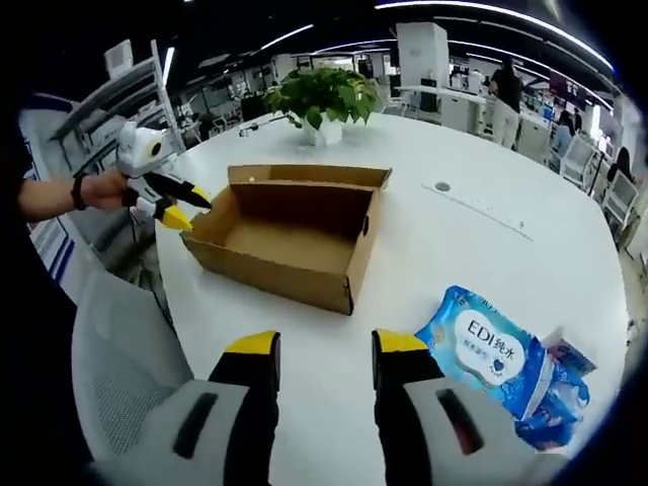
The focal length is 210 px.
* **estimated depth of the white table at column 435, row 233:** 33.3 centimetres.
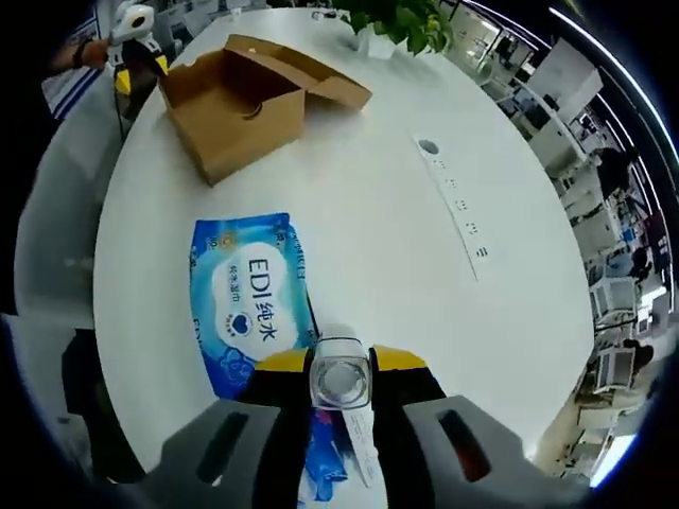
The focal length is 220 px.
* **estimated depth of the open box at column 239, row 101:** 31.5 centimetres.
